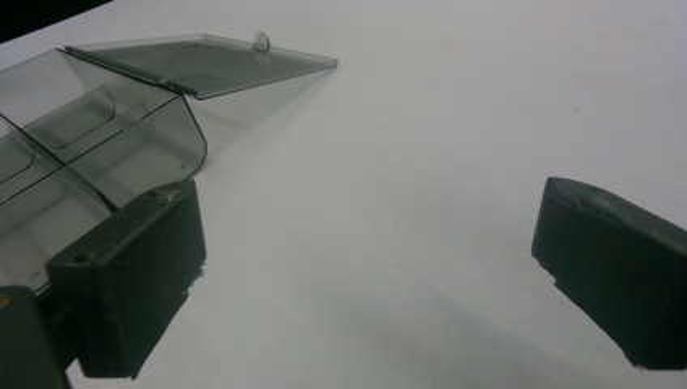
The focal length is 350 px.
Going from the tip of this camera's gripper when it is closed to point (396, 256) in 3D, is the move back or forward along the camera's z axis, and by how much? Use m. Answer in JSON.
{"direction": "forward", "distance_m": 0.035}

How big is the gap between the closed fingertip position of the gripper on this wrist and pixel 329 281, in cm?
4.5

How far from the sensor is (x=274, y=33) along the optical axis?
13.79 inches

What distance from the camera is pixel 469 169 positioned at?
0.177m

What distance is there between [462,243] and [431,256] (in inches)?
0.57

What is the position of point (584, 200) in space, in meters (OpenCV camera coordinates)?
(0.051, 0.001, 0.074)

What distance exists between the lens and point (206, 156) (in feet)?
0.714

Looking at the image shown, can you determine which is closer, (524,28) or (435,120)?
(435,120)

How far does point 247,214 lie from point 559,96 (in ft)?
0.627

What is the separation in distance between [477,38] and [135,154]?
0.264 metres

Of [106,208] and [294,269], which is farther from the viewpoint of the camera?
[106,208]

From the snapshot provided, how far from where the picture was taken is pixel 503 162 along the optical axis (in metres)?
0.176

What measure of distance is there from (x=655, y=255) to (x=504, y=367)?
67 millimetres

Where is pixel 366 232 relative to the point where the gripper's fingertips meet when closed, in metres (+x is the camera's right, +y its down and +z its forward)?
(0.002, 0.011, 0.046)

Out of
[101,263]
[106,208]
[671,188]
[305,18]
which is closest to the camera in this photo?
[101,263]

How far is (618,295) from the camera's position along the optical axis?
0.225ft

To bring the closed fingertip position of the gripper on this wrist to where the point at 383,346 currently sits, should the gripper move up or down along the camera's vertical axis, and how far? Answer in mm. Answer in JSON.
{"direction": "down", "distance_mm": 46}

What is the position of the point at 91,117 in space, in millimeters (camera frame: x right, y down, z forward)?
(-198, -60, 276)

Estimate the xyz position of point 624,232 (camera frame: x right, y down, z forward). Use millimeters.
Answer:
(53, 7, 66)

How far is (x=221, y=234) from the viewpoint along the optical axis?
17.1cm

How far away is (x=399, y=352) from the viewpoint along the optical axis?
120mm

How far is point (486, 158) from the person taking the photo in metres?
0.180

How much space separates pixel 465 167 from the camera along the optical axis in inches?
6.99

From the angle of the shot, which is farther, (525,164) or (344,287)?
(525,164)

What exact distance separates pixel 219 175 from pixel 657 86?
254 mm

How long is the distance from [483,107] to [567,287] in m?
0.153

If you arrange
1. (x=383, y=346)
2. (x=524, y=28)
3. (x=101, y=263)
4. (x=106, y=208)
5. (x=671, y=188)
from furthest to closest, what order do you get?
(x=524, y=28)
(x=106, y=208)
(x=671, y=188)
(x=383, y=346)
(x=101, y=263)
